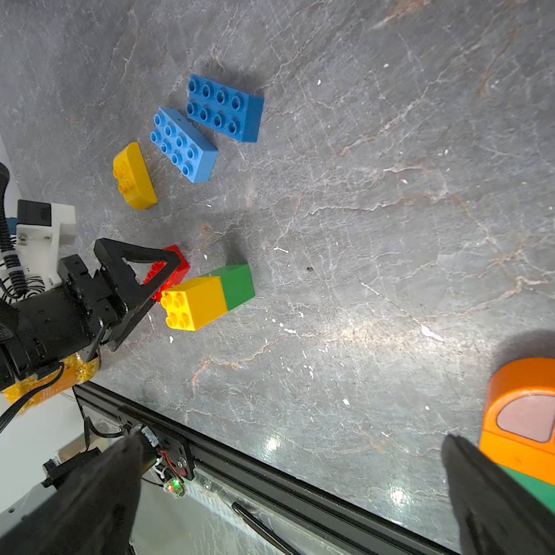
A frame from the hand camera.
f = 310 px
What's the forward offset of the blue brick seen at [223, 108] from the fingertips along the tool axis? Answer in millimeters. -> Estimated 211 millimeters.
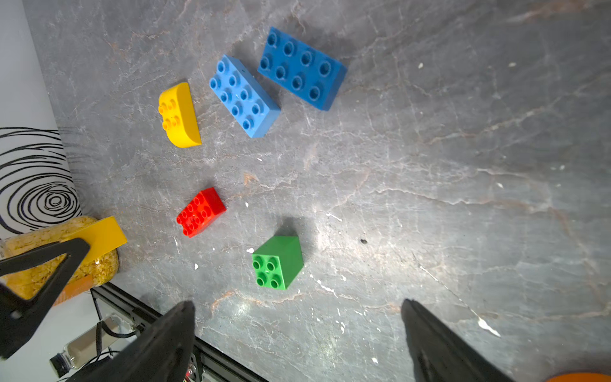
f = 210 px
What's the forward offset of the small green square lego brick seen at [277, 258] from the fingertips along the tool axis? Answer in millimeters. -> Estimated 80 millimeters.
